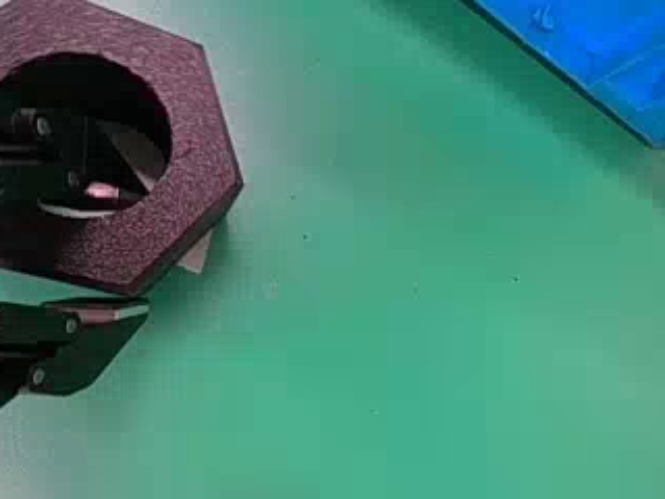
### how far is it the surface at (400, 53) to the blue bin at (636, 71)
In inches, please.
My estimate is 5.3 inches.

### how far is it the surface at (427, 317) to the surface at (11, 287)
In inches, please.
My estimate is 6.9 inches.

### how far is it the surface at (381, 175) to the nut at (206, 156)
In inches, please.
My estimate is 4.2 inches.

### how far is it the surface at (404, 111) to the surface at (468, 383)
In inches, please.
My estimate is 5.7 inches.

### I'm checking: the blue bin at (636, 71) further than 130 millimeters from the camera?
yes

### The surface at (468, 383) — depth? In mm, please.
225 millimeters or so.

